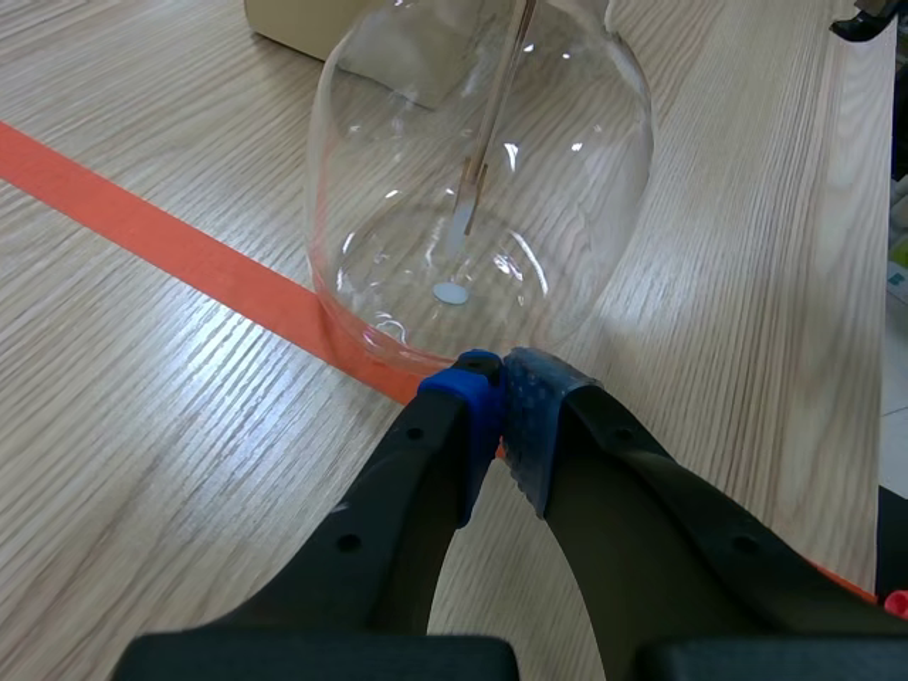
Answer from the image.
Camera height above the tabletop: 15.4cm
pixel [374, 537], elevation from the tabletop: 8.4cm
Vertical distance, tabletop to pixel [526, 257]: 0.0cm
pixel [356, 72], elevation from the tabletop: 7.1cm
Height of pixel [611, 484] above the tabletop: 7.6cm
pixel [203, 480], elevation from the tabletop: 0.0cm
